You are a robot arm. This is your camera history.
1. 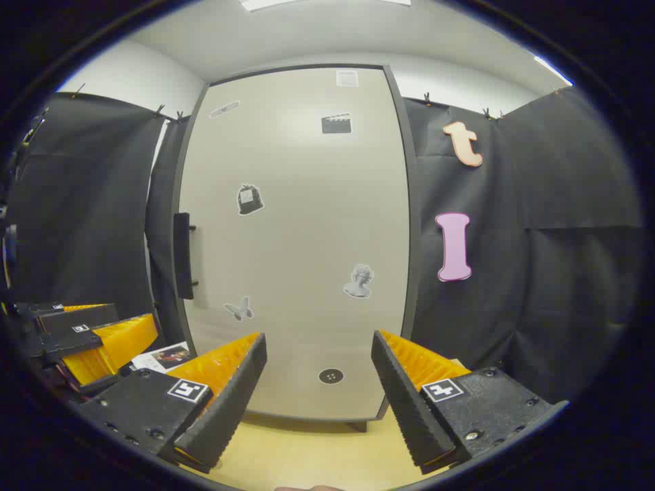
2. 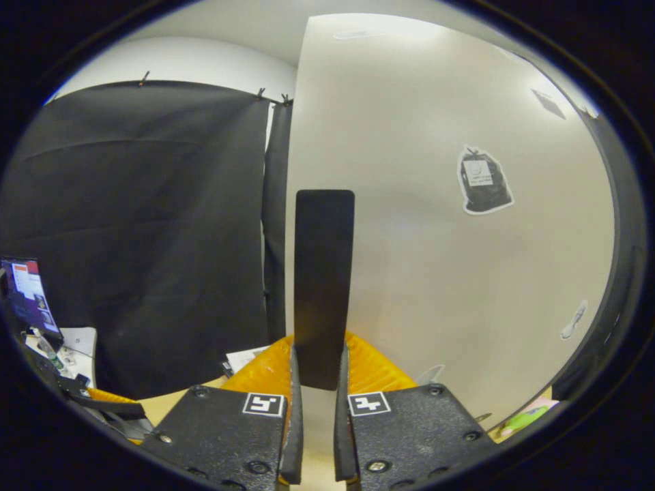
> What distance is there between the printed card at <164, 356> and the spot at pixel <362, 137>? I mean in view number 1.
82.8 cm
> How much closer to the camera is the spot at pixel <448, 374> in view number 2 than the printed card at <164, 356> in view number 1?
36.7 cm
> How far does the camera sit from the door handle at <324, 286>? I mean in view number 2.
10.8 cm
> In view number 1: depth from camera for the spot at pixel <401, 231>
24.7 cm
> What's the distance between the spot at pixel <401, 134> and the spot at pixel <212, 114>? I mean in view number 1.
30.3 cm
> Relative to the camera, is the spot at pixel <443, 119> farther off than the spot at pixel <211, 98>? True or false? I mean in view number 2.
False
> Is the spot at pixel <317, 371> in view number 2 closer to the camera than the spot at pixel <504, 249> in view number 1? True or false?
True
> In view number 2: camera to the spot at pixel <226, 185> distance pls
80.9 cm
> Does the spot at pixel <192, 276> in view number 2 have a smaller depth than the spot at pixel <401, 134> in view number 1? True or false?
False
